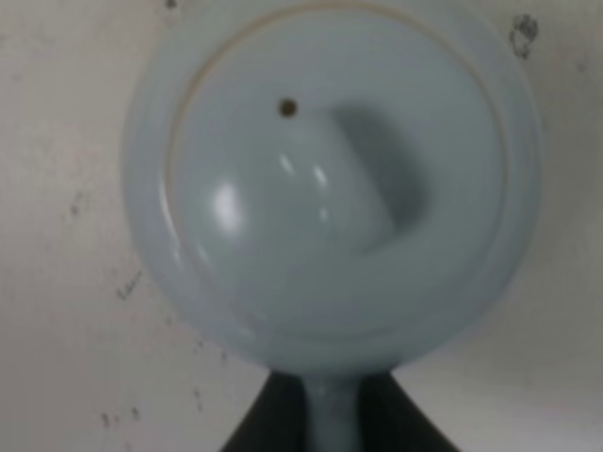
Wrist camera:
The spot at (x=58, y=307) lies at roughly 0.18 m from the camera.
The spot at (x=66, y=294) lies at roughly 0.18 m from the camera.
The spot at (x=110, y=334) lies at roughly 0.18 m from the camera.
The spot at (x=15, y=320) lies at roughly 0.18 m from the camera.
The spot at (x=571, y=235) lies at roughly 0.16 m from the camera.
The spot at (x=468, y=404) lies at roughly 0.17 m from the camera.
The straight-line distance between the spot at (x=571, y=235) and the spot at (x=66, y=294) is 0.15 m.
